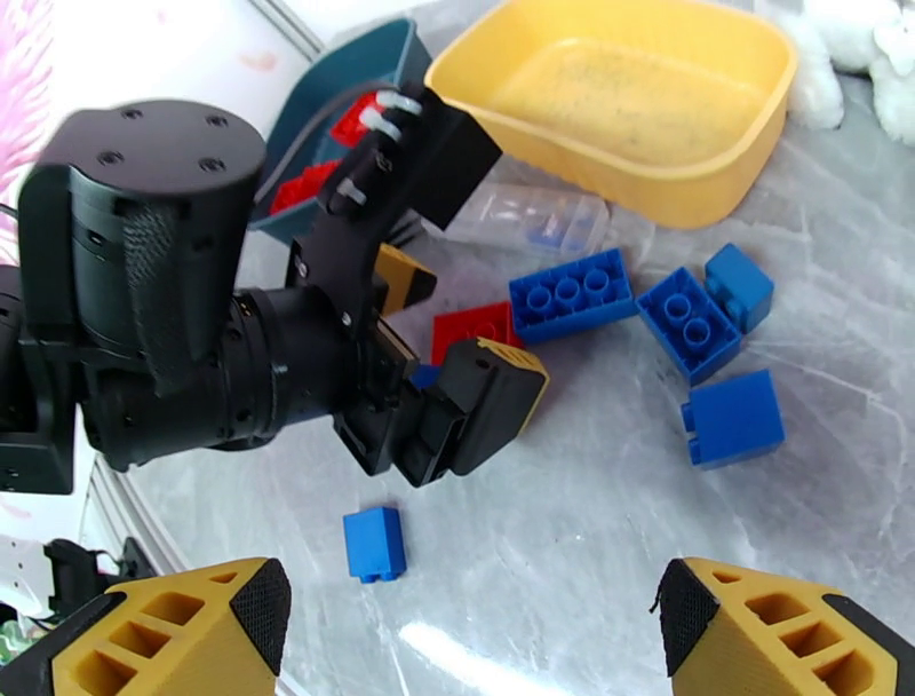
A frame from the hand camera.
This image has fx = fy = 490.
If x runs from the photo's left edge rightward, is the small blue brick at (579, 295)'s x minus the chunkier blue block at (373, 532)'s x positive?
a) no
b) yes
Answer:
b) yes
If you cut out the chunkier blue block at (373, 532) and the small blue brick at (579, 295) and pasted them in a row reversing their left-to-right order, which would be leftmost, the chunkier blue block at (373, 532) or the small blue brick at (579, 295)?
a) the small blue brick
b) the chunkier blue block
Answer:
a) the small blue brick
